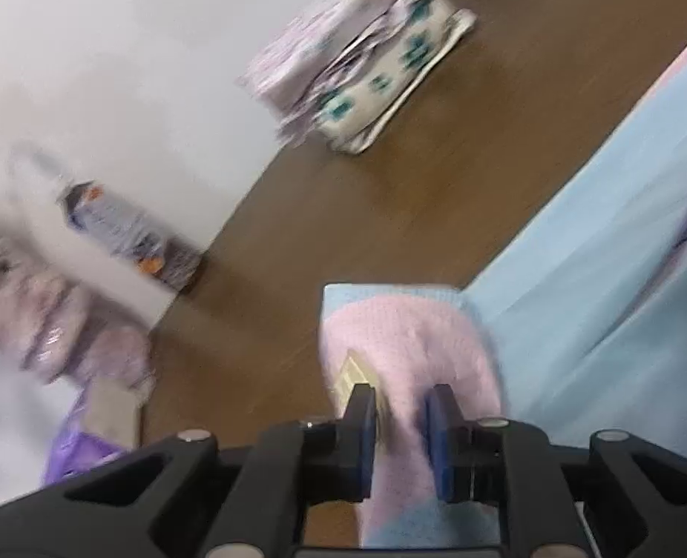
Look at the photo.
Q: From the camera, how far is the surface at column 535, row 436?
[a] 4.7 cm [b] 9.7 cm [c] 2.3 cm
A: [b] 9.7 cm
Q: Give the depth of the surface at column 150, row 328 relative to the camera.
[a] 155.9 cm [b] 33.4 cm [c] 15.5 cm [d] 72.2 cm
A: [d] 72.2 cm
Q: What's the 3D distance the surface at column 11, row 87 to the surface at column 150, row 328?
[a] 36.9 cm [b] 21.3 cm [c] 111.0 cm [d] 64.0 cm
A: [a] 36.9 cm
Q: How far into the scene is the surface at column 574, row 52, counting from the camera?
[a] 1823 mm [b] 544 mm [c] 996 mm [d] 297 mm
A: [d] 297 mm
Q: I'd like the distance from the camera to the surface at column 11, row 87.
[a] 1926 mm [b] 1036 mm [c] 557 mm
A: [c] 557 mm
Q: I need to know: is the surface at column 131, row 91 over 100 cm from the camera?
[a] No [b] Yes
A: [a] No
